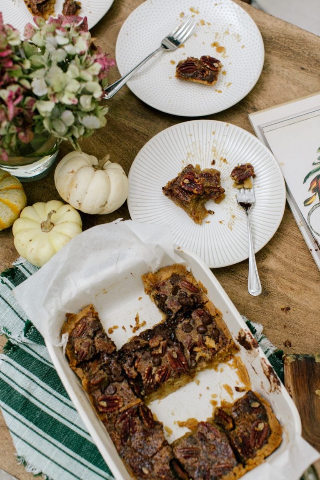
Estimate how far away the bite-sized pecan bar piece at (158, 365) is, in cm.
89.7
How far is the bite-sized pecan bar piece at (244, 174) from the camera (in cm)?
97.5
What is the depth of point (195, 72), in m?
1.010
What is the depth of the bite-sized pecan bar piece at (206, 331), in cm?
90.0
